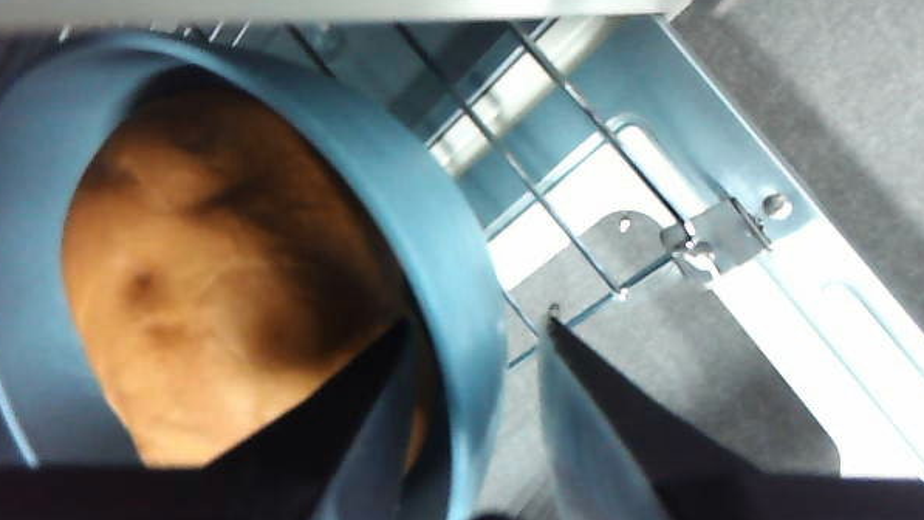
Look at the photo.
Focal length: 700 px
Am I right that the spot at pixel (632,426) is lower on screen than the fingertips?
Yes.
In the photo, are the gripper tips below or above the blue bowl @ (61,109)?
Below.
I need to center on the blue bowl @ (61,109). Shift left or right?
Left.
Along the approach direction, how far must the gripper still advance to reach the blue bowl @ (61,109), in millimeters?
19 mm.
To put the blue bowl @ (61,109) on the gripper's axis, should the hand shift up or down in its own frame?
Up.
